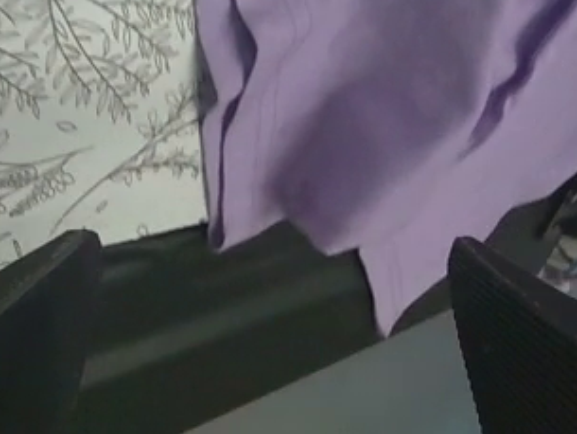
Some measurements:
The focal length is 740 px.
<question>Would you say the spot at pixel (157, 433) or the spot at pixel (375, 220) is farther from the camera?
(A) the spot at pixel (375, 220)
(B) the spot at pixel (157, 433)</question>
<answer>B</answer>
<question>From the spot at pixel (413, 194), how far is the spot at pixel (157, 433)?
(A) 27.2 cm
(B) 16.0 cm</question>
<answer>B</answer>
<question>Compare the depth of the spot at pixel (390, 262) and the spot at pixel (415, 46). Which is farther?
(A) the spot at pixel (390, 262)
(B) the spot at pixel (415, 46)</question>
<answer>A</answer>
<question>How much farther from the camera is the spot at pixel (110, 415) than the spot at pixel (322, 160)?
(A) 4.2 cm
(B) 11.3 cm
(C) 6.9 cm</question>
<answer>A</answer>
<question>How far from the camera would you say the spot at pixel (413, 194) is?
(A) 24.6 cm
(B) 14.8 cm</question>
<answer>A</answer>
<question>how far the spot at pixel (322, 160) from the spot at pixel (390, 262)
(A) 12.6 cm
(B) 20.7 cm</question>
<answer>A</answer>
